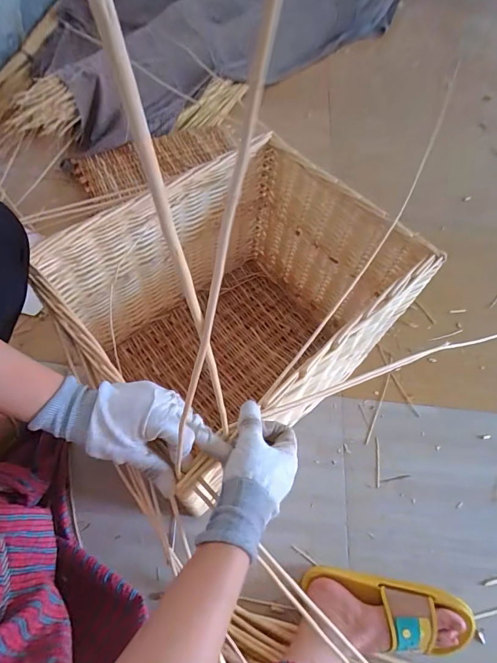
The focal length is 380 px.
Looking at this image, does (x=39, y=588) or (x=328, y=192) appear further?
(x=328, y=192)

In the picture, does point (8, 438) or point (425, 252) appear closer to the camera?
point (425, 252)

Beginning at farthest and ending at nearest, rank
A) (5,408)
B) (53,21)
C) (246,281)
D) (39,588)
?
(53,21) → (246,281) → (39,588) → (5,408)

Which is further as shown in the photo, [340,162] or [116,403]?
[340,162]

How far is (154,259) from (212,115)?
80.5 cm

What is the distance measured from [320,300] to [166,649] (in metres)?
0.73

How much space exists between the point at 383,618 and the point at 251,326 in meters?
0.58

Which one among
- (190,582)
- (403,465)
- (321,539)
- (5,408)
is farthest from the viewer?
(403,465)

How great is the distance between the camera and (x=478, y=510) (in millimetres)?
732

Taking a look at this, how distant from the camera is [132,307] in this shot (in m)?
0.80

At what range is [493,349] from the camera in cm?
90.9

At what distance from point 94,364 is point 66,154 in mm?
916

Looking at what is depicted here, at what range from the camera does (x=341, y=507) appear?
28.57 inches

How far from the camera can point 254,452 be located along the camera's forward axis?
38.0cm

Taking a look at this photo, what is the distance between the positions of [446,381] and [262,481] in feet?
2.21

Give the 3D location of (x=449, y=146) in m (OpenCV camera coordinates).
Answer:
(0.656, -0.604, 1.256)

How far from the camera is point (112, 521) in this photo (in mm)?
686

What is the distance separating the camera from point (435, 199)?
3.899 feet

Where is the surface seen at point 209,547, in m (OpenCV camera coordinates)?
(-0.032, 0.180, 0.320)

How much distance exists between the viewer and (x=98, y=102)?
3.849 feet

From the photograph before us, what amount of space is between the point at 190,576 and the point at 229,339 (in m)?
0.61

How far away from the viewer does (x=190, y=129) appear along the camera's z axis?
123.1 cm

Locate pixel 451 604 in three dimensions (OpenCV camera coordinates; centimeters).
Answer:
(29.3, 39.4, 55.4)
